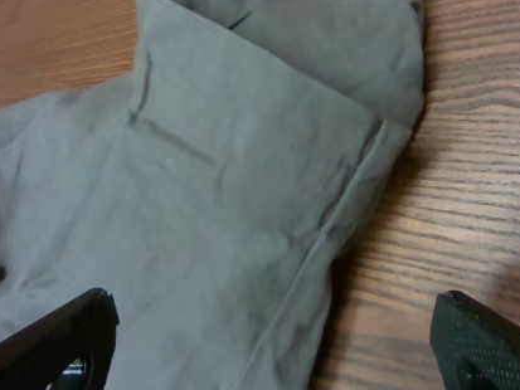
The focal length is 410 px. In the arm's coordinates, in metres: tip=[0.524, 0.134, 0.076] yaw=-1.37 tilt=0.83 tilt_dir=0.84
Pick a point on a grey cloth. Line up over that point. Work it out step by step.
Grey cloth: at (171, 186)
Spot straight below the gripper: (386, 285)
Offset right in the picture ≈ -0.106 m
Offset up in the picture ≈ 0.044 m
Picture right, in the arm's axes = (cos(yaw), sin(yaw)) = (cos(-1.37), sin(-1.37)) = (0.199, -0.980)
Picture up, in the arm's axes = (-sin(yaw), cos(yaw)) = (0.980, 0.199)
Move = offset right × picture right + offset up × picture up = -0.106 × (0.199, -0.980) + 0.044 × (0.980, 0.199) = (0.022, 0.113) m
Target = tip + move = (0.524, 0.134) + (0.022, 0.113) = (0.546, 0.247) m
Length of the move = √(0.022² + 0.113²) = 0.115 m
Lined up before moving (within 0.02 m)? 0.115 ≥ 0.02, so no
